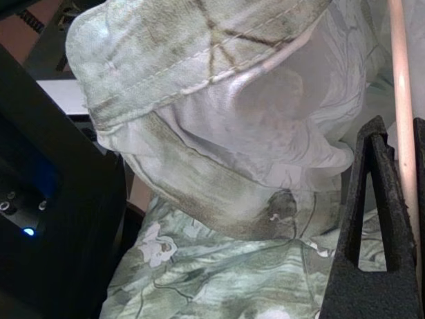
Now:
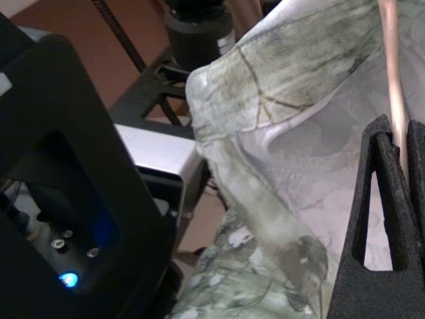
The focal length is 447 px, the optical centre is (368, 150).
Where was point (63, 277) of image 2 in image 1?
[25, 230]
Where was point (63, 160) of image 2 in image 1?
out of view
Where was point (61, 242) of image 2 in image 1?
[6, 204]
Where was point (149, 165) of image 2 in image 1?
[80, 111]
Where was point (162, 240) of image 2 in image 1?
[111, 179]
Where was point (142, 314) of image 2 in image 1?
[112, 251]
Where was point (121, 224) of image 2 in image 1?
[61, 165]
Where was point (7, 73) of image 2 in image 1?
out of view
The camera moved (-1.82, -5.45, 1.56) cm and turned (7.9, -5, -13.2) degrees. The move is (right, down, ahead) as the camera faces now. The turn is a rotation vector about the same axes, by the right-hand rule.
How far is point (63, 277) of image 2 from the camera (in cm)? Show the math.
Same point in image 1: (25, 230)
Lens distortion: small
With the camera's turn undone = (25, 230) rotated by (-7.9, 5, 13.2) degrees = (61, 214)
Disparity in y = 214 - 277 = -63 px
Pixels from centre = 214 - 150 = 64 px
Depth = (focal length * move down - pixels from centre * move ahead) / disparity = (447 * (-5.45) - 64 * 1.56) / (-63) = (-2436.15 - 99.84) / (-63) = -2535.99 / (-63) = 40.3 cm
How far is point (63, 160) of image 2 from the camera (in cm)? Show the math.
Same point in image 1: out of view, so can't triangulate
Depth ≈ 31.7 cm
